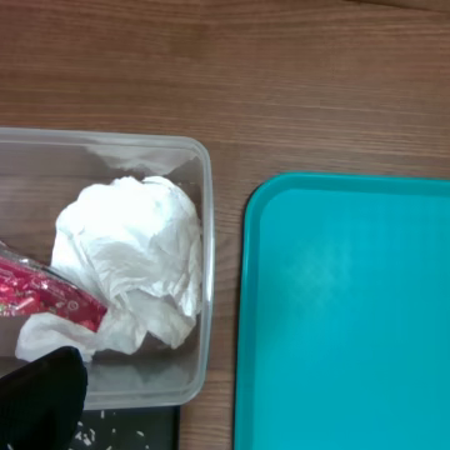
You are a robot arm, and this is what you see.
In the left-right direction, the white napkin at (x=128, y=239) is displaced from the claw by 13.1 centimetres left.
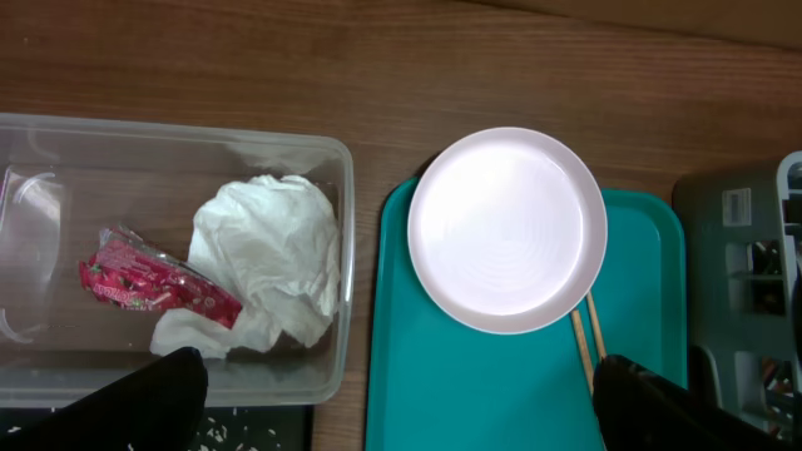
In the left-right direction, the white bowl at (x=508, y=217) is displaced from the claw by 10.1 centimetres right.
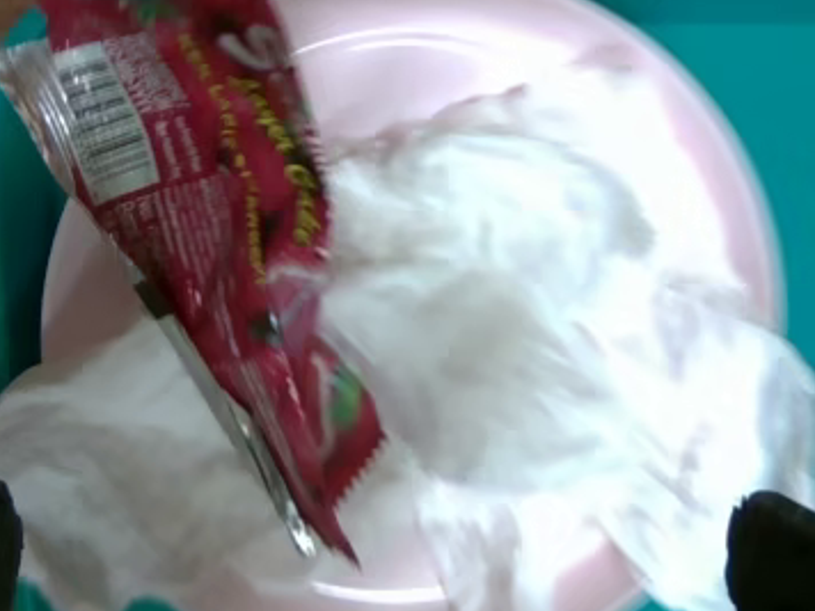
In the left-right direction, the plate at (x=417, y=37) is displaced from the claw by 1.0 centimetres right.
